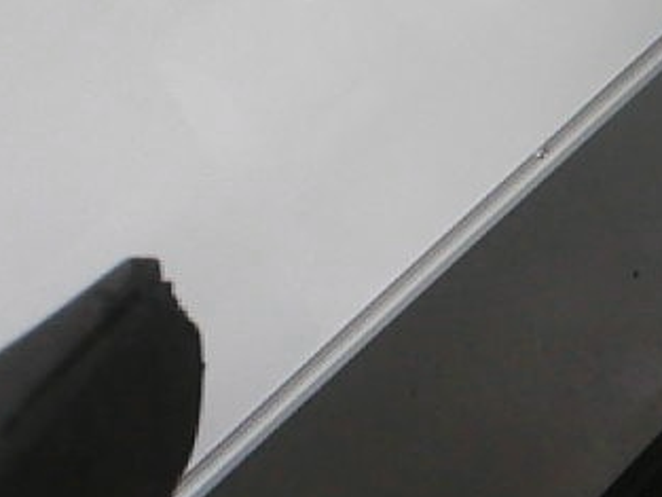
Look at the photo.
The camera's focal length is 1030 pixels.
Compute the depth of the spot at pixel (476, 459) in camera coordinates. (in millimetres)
1148 mm
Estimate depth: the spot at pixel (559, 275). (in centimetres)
116.1 cm
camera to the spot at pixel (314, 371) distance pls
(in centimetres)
47.0 cm
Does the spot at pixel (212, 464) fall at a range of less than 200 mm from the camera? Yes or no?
No
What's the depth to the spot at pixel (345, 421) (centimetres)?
117.8 cm
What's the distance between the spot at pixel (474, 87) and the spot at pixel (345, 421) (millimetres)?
798 mm
